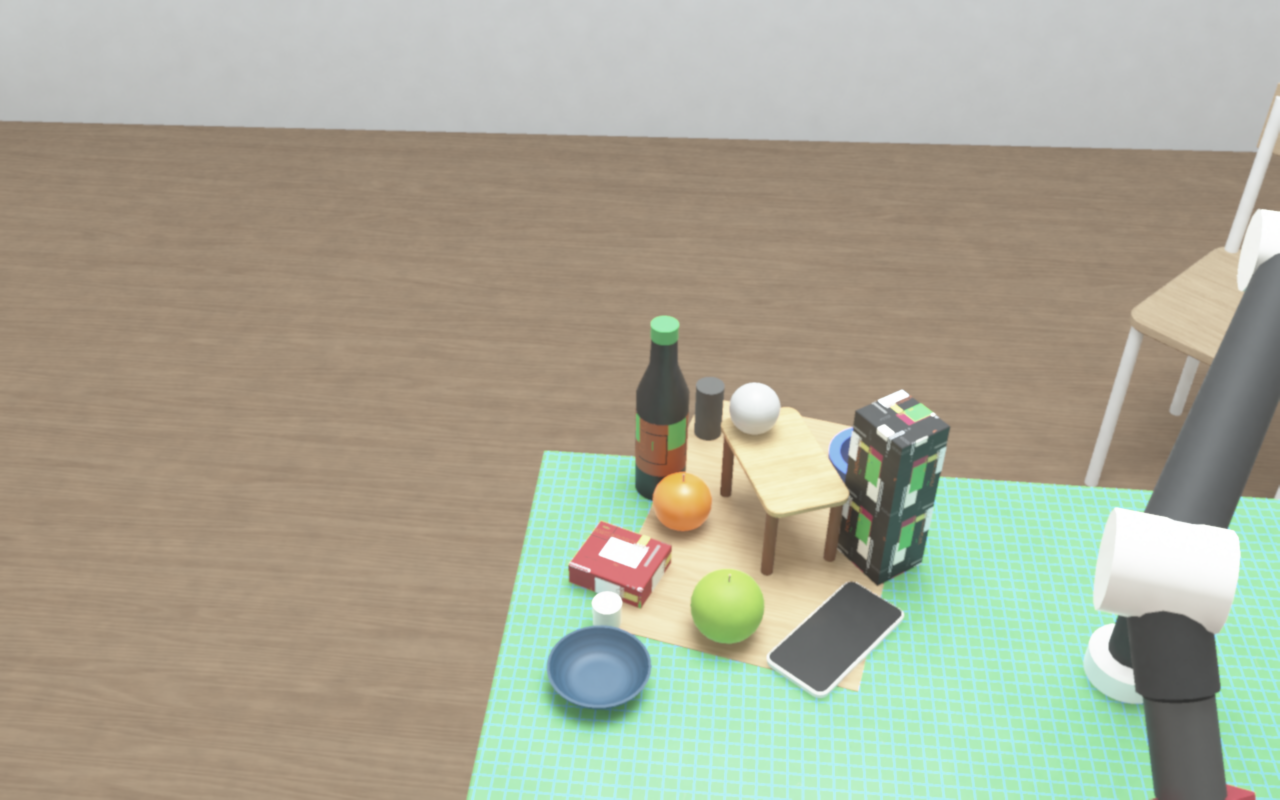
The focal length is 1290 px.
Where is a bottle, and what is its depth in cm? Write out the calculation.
Pixel: (661, 411)
Opposite edges: (636, 407), (688, 409)
Apparent span = sqrt((688 - 636)**2 + (409 - 407)**2) = 52 px
Real span ~ 5.7 cm
Depth = focal length * real span / apparent span = 1290 * 5.7 / 52 = 141.4 cm
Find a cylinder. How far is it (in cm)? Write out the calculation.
Pixel: (709, 408)
Opposite edges: (706, 440), (711, 377)
Apparent span = sqrt((711 - 706)**2 + (440 - 377)**2) = 63 px
Real span ~ 8.0 cm
Depth = focal length * real span / apparent span = 1290 * 8.0 / 63 = 163.8 cm
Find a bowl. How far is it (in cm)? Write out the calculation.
Pixel: (599, 667)
Opposite edges: (547, 660), (650, 673)
Apparent span = sqrt((650 - 547)**2 + (673 - 660)**2) = 104 px
Real span ~ 10.4 cm
Depth = focal length * real span / apparent span = 1290 * 10.4 / 104 = 129.0 cm
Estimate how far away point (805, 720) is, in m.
1.26
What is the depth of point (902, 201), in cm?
392.8
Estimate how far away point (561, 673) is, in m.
1.29
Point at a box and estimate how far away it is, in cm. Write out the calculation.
Pixel: (891, 485)
Opposite edges: (870, 579), (907, 393)
Apparent span = sqrt((907 - 870)**2 + (579 - 393)**2) = 190 px
Real span ~ 21.1 cm
Depth = focal length * real span / apparent span = 1290 * 21.1 / 190 = 143.3 cm
